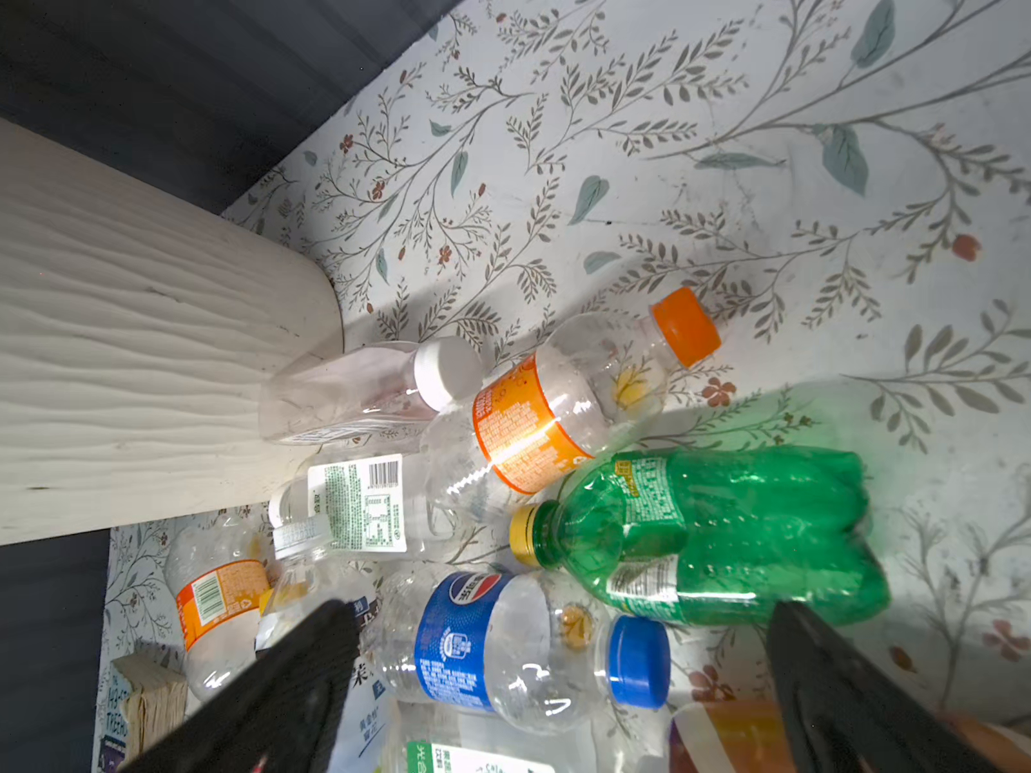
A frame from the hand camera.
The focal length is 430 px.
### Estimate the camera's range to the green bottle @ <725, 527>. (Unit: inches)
6.7 inches

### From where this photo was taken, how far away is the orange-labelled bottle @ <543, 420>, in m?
0.198 metres

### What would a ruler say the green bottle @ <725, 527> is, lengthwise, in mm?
144 millimetres

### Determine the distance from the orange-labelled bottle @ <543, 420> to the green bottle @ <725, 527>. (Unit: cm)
8.7 centimetres

